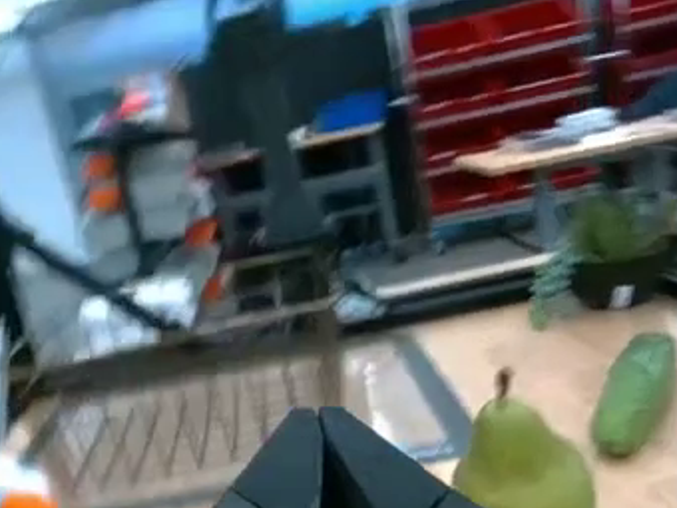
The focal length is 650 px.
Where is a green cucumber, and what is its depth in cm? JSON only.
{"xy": [636, 397], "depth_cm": 42.9}
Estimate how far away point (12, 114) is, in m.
5.209
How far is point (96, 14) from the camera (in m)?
4.864
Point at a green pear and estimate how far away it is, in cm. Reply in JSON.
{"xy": [520, 475], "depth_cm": 32.3}
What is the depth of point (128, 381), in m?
0.783
